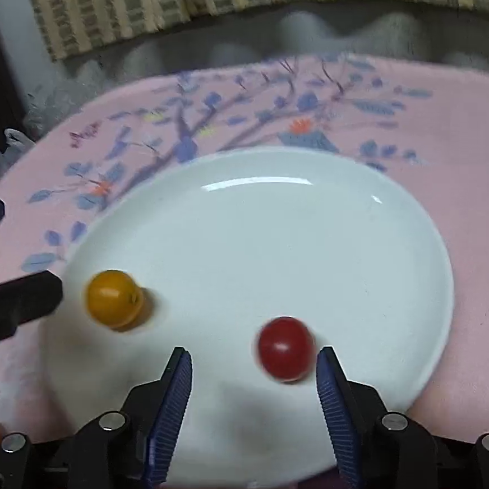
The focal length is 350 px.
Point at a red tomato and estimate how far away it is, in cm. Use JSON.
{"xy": [285, 346], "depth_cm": 16.0}
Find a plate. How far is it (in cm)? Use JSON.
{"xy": [239, 240], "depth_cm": 24.9}
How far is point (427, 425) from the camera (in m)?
0.143
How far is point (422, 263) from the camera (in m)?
0.186
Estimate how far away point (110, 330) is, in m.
0.215
